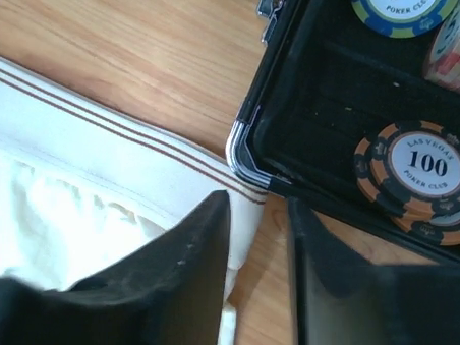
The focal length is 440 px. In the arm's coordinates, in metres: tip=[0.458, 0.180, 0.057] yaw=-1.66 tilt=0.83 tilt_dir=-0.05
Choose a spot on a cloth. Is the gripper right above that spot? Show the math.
Cloth: at (19, 183)
Going straight down, the gripper lands at: (264, 188)
Gap right in the image ~ -0.112 m
Gap up in the image ~ 0.002 m
Image right, in the arm's axes = (cos(yaw), sin(yaw)) = (cos(-1.66), sin(-1.66)) = (-0.089, -0.996)
Image up, in the arm's axes = (-sin(yaw), cos(yaw)) = (0.996, -0.089)
Move = gap right * image right + gap up * image up = -0.112 * (-0.089, -0.996) + 0.002 * (0.996, -0.089) = (0.012, 0.111) m
Target = tip + move = (0.458, 0.180) + (0.012, 0.111) = (0.470, 0.291) m
Distance to move = sqrt(0.012**2 + 0.111**2) = 0.112 m
Lined up (within 0.02 m)? 0.112 >= 0.02, so no
